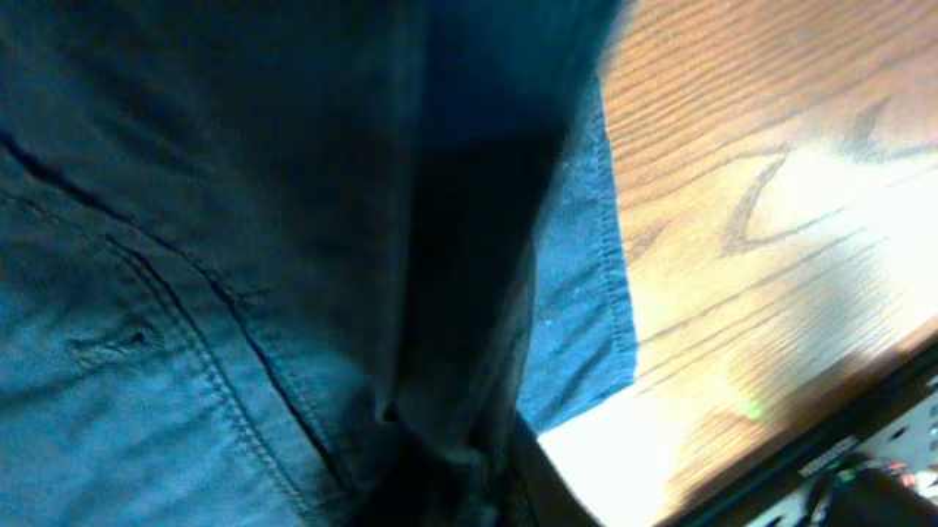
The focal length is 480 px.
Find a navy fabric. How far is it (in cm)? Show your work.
Location: (581, 353)
Edge pixels: (573, 417), (604, 121)
Span in the image = √((604 − 573)² + (417 − 121)²) = 298 px
Physical span ≈ 15.2 cm
Depth = focal length × physical span / span in the image = 480 × 15.2 / 298 = 24.5 cm
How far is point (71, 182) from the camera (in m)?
0.152
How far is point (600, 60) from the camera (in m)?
0.205
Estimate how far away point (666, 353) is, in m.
0.269
